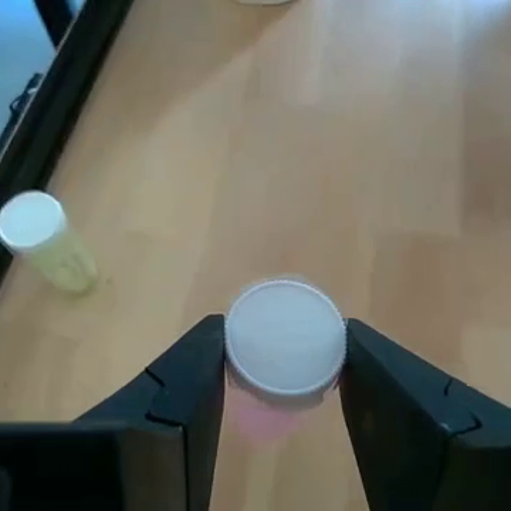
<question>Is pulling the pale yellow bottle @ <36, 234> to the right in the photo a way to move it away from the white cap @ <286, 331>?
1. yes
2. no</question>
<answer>2</answer>
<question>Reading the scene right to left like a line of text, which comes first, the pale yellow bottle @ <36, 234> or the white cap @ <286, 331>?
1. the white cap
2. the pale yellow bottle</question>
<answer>1</answer>
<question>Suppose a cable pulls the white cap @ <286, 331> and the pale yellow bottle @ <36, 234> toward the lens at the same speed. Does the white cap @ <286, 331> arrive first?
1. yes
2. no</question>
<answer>1</answer>
